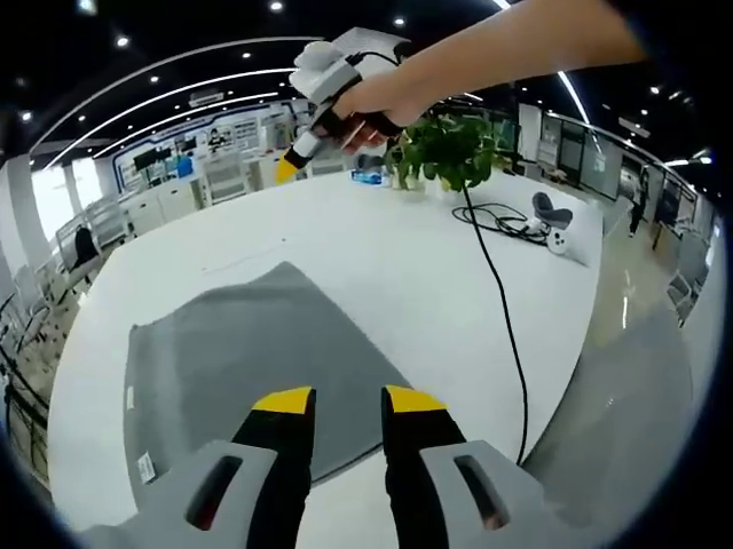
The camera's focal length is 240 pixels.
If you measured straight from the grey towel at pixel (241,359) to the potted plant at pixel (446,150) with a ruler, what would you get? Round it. Approximately 72 centimeters
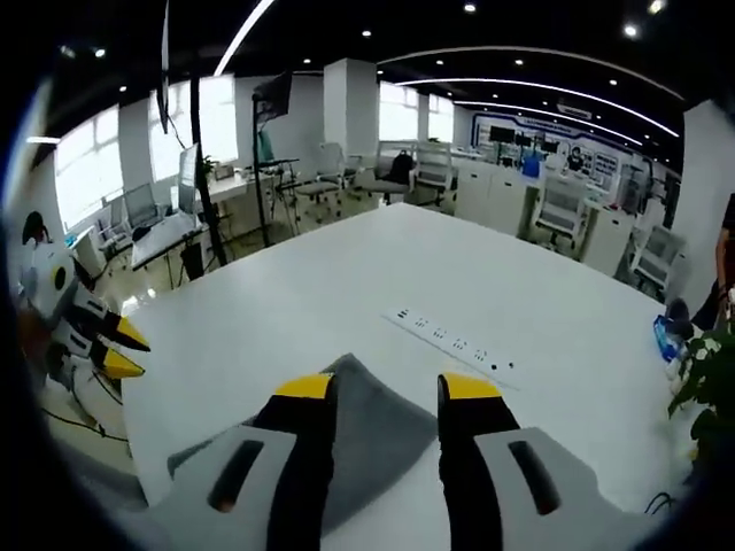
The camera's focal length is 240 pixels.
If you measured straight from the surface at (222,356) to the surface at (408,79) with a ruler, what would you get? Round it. Approximately 659 centimeters
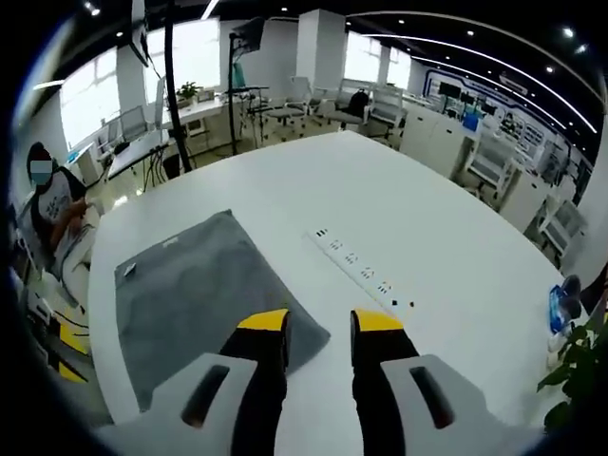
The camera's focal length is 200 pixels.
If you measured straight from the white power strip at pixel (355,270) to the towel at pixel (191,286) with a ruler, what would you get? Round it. Approximately 30 centimeters
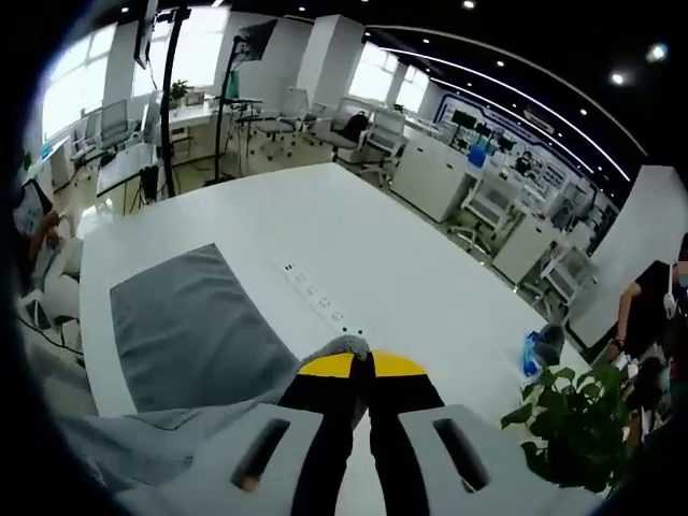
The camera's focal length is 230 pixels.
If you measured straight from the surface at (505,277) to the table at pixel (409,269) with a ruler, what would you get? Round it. Approximately 220 centimeters
